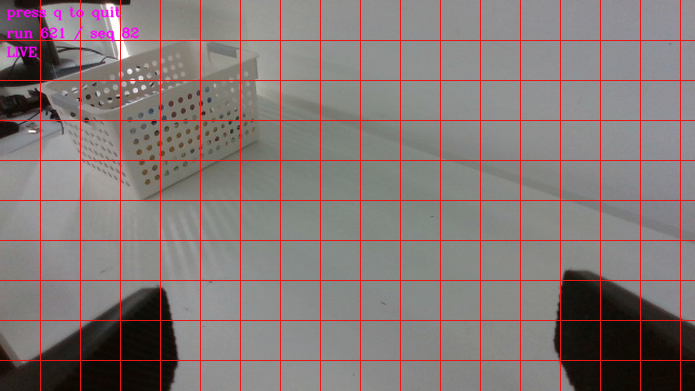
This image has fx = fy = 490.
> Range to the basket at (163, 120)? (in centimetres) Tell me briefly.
About 67.3 cm from the camera.
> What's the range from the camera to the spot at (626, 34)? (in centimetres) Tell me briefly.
It's 57.6 cm away.
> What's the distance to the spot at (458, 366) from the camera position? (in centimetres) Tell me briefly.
About 45.0 cm.
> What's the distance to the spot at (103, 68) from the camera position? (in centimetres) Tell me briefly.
Depth: 77.6 cm.
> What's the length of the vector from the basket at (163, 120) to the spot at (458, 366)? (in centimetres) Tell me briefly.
About 49.0 cm, straight-line.
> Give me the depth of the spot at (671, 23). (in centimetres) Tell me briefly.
Around 54.0 cm.
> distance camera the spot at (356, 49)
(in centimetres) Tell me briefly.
The depth is 85.0 cm.
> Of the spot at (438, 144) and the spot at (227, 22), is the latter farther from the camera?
Yes.
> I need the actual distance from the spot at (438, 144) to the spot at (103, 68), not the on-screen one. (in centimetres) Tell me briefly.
It comes to 55.2 cm.
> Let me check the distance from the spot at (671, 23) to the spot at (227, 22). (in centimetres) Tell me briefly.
That's roughly 80.8 cm.
